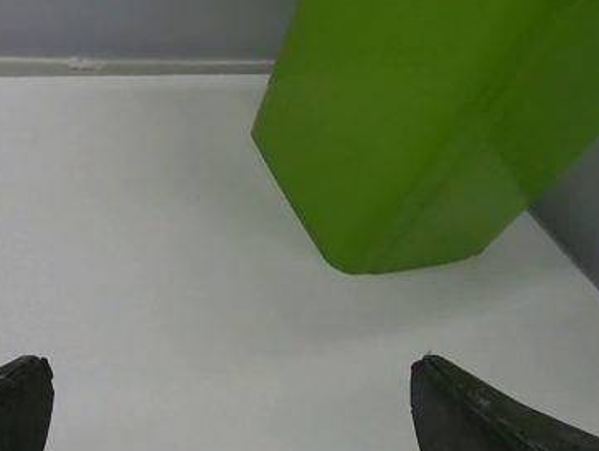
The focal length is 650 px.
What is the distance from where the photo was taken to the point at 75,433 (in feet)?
1.40

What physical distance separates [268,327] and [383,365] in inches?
4.45

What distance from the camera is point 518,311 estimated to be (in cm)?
71.9

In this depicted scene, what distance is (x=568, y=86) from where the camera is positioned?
1.734ft

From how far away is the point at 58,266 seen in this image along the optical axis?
20.28 inches

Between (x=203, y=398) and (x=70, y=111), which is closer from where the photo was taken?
(x=203, y=398)

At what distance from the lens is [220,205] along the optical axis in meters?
0.64

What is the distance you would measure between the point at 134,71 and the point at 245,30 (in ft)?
0.52

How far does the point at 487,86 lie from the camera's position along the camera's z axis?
0.49 meters

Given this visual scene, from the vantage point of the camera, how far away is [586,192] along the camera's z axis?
34.11 inches

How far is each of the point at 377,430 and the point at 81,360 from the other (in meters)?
0.25

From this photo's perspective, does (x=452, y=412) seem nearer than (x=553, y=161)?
Yes

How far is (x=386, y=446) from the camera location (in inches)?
20.64

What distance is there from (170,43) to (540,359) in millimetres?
548

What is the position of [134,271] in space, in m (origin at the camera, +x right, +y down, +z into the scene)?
(-0.141, 0.040, 0.544)

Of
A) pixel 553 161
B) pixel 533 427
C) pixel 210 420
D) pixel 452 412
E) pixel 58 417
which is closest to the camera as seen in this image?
pixel 533 427

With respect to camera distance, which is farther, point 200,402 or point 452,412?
point 200,402

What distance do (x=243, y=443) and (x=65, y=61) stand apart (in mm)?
464

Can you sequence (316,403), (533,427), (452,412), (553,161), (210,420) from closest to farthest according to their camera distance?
(533,427) → (452,412) → (210,420) → (316,403) → (553,161)

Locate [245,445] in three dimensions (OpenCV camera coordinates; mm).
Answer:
(-41, 166, 472)

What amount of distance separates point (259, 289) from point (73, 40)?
35.7cm

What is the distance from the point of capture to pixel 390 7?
1.767 ft

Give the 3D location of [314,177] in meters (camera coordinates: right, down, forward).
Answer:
(0.014, -0.046, 0.650)
